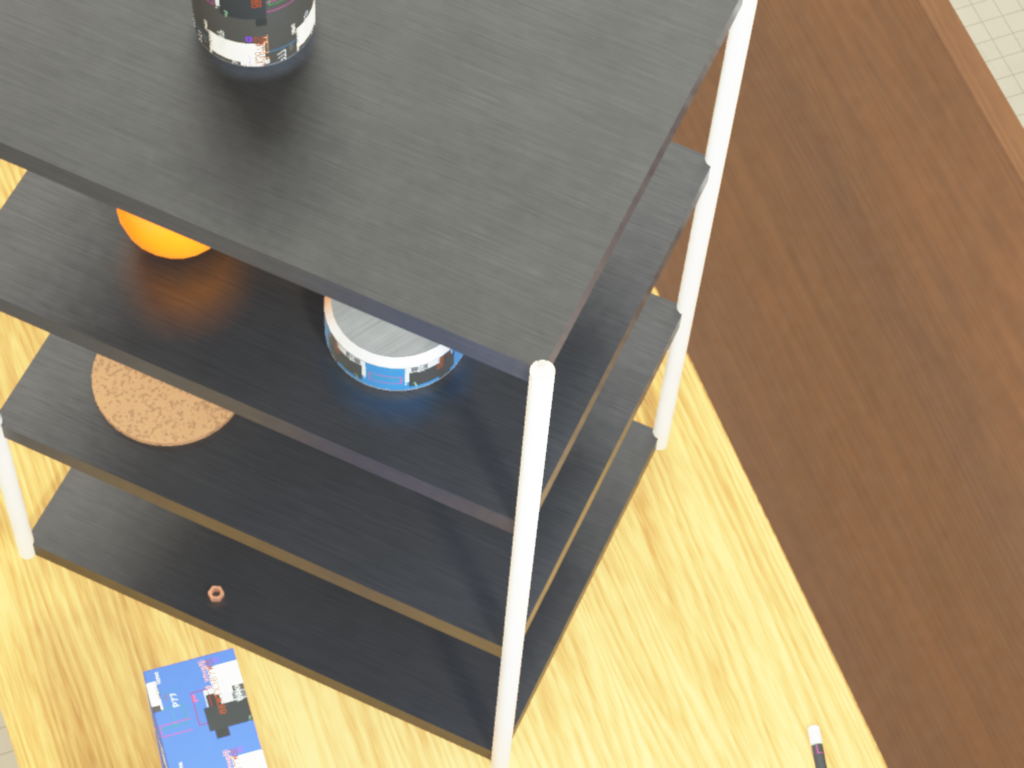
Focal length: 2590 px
[INFO] depth order the spot at x=365, y=232 vs the spot at x=125, y=508 - farther: The spot at x=125, y=508.
[INFO] Distance (the spot at x=5, y=189, the spot at x=103, y=24): 0.62 meters.
[INFO] the spot at x=103, y=24 range from camera: 1.41 meters.
[INFO] the spot at x=5, y=189 observed depth: 2.01 meters.
[INFO] the spot at x=619, y=515 to the spot at x=259, y=556 straight line: 0.26 meters.
[INFO] the spot at x=387, y=659 distance from viewpoint: 1.81 meters.
